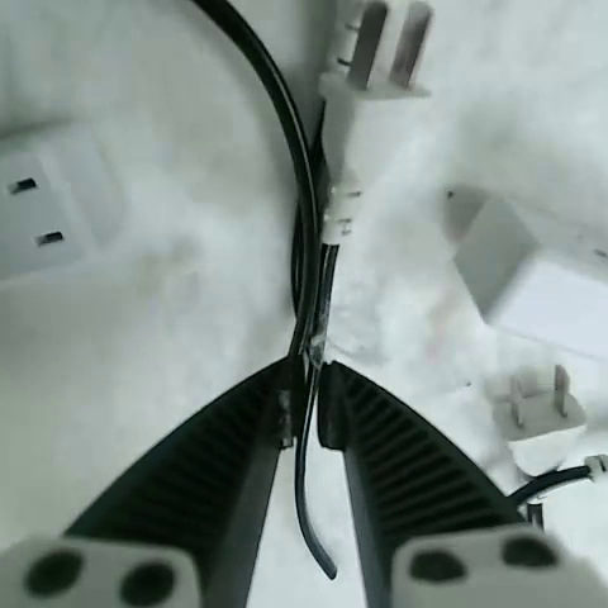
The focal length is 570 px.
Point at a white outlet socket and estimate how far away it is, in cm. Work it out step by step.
Position in the image: (12, 209)
Endpoints: (0, 138), (32, 272)
Size in the image = √((32 - 0)² + (272 - 138)²) = 138 px
Real size ≈ 3.1 cm
Distance = focal length · real size / size in the image = 570 · 3.1 / 138 = 12.8 cm
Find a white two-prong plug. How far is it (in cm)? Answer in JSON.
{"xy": [375, 57], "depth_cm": 11.6}
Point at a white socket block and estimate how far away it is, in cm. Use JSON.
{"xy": [563, 295], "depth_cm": 11.8}
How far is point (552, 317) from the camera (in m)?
0.121
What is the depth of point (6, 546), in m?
0.199
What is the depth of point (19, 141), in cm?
12.6
